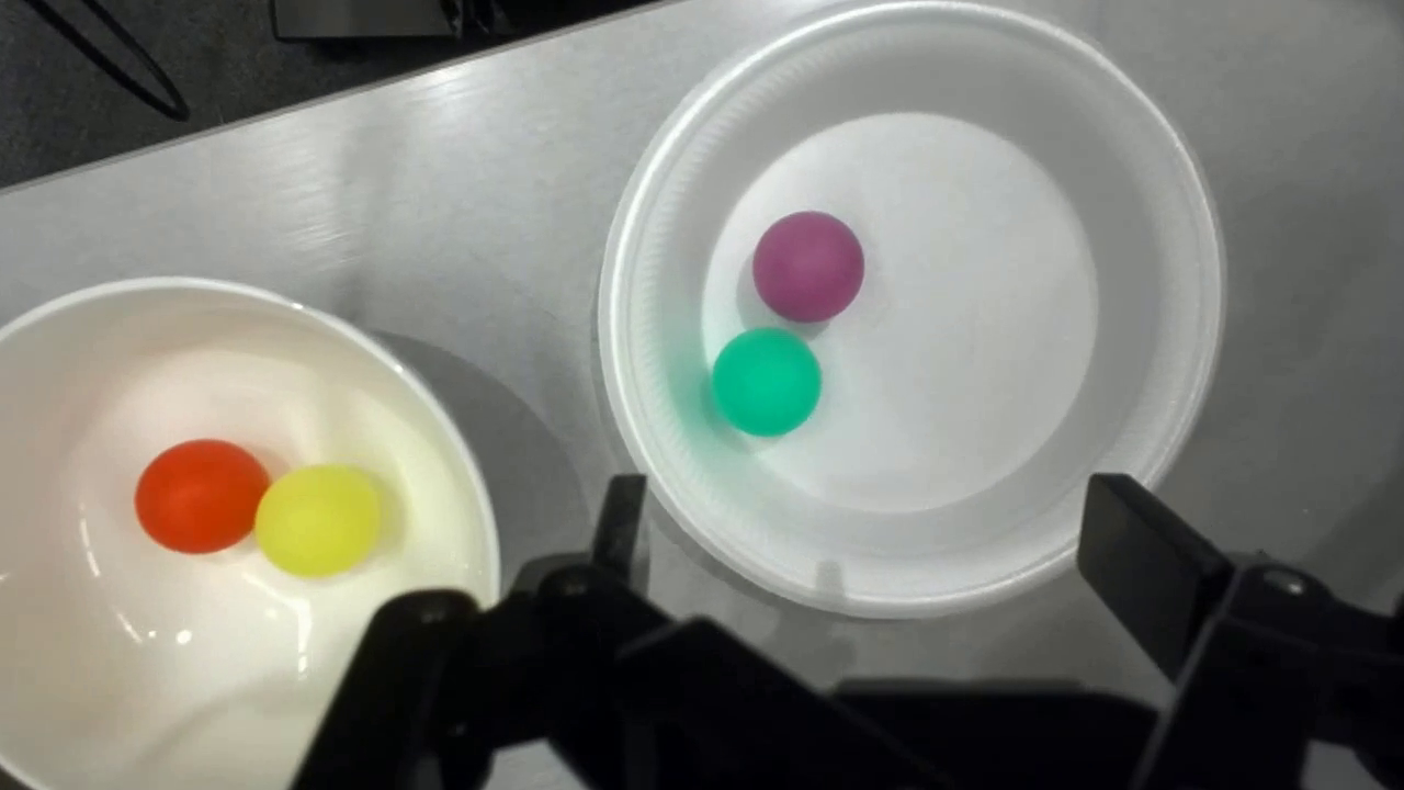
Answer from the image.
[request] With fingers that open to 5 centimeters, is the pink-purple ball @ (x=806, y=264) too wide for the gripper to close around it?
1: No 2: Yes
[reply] 1
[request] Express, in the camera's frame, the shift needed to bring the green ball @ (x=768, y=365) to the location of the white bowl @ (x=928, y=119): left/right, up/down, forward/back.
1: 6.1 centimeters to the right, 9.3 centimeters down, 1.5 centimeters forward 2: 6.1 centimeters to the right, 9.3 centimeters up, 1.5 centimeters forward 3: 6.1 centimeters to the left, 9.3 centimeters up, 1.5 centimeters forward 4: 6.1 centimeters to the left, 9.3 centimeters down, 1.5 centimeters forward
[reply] 2
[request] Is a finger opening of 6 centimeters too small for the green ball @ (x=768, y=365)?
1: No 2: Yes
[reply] 1
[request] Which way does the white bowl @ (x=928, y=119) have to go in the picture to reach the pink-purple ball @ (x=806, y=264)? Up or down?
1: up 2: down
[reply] 2
